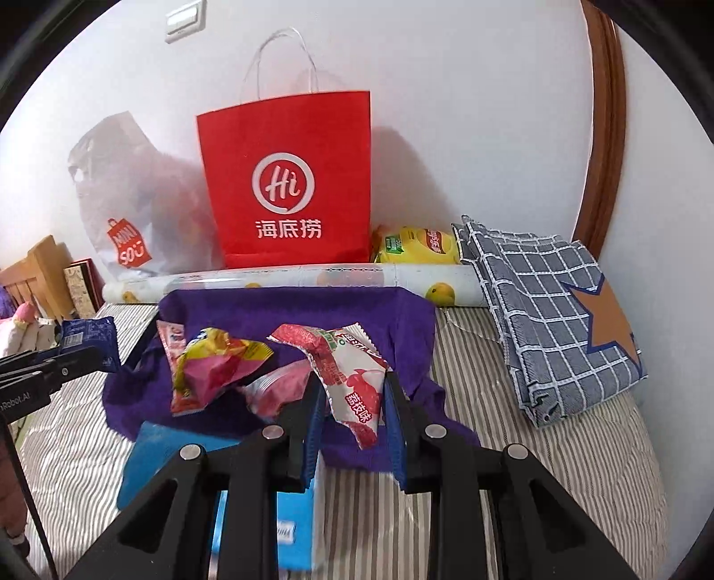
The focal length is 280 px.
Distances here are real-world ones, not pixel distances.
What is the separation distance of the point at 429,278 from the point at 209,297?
0.299 meters

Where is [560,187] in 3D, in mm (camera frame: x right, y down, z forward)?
(414, -245, 388)

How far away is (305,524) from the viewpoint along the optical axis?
12.3cm

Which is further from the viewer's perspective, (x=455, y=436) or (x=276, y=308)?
(x=276, y=308)

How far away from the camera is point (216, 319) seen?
1.118 ft

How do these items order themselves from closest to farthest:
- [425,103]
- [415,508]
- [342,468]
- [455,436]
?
[455,436] < [415,508] < [342,468] < [425,103]

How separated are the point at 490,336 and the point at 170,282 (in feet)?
1.518

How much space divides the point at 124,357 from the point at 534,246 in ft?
2.161

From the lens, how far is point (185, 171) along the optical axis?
40.5cm

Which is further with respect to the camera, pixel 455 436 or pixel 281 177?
pixel 281 177

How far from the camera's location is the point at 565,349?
25.3 centimetres

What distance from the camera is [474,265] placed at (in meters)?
0.357

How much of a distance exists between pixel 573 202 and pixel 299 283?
1.858 feet

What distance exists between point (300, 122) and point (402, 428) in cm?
32.4

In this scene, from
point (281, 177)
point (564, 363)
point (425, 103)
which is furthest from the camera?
point (425, 103)

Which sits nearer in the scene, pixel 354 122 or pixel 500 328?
pixel 354 122

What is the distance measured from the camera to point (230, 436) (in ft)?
0.709

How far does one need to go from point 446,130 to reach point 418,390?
1.321 feet

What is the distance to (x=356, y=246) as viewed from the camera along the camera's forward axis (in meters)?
0.369

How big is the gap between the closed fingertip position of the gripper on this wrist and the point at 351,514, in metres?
0.131

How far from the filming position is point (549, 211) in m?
0.424

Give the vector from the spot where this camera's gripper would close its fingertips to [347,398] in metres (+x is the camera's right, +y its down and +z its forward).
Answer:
(-0.003, -0.001, -0.021)

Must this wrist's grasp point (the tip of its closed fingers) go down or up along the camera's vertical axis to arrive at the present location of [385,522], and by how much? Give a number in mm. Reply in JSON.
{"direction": "down", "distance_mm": 129}

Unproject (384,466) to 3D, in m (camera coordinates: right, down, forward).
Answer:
(0.025, 0.124, 0.192)

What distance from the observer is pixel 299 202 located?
333 millimetres

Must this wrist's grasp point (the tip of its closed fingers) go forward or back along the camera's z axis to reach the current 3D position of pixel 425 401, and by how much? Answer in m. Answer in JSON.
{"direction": "forward", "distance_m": 0.084}

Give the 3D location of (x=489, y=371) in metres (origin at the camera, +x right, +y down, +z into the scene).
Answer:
(0.157, 0.070, 0.282)
